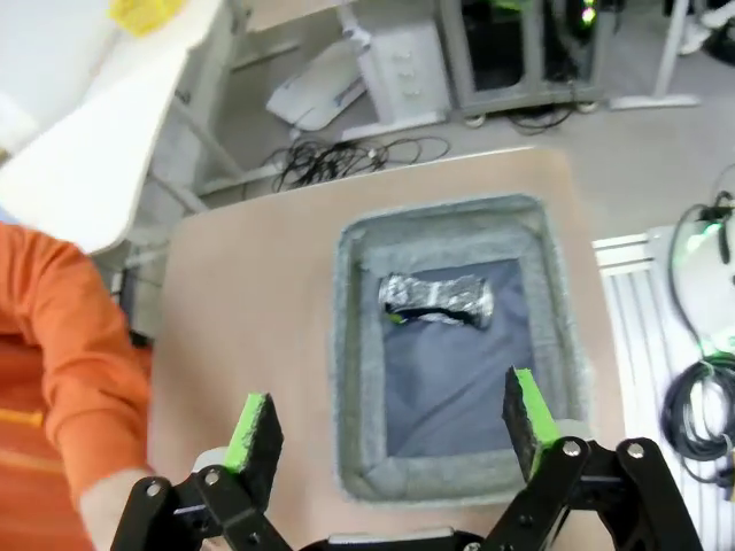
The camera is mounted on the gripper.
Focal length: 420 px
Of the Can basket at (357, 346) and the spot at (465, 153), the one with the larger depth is the spot at (465, 153).
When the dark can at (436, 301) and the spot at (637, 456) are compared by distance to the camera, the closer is the spot at (637, 456).
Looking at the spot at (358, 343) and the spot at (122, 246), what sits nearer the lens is the spot at (358, 343).
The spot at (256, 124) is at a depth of 2046 mm.
